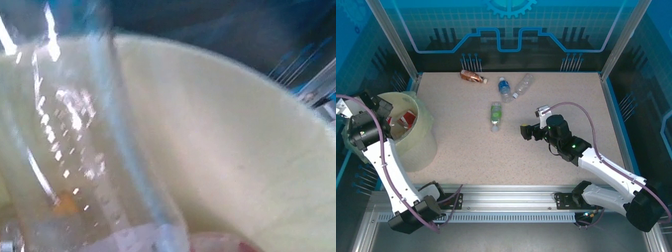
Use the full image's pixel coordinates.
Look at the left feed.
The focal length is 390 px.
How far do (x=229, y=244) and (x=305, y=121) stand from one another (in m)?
0.122

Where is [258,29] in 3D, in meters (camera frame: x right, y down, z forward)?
(0.082, -0.088, 0.362)

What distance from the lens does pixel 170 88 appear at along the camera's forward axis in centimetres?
21.2

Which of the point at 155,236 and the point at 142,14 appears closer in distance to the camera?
the point at 155,236

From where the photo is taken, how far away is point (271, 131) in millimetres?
217

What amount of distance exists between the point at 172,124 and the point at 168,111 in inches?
0.49

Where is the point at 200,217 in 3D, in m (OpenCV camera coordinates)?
(0.025, 0.070, 0.297)

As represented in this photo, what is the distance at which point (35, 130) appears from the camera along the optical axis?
14.4cm

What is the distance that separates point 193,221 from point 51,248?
0.594 ft

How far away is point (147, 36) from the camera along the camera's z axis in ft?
0.881

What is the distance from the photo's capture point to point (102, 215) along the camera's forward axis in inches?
5.43

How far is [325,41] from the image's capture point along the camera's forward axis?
0.513 metres

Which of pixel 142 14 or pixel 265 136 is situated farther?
pixel 142 14

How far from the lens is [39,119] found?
14.5 cm

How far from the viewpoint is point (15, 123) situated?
0.144 meters

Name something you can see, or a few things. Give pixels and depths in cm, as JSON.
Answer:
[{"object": "bin", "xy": [279, 153], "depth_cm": 22.4}]

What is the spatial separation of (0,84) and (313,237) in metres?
0.194

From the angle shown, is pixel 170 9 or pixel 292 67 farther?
pixel 292 67
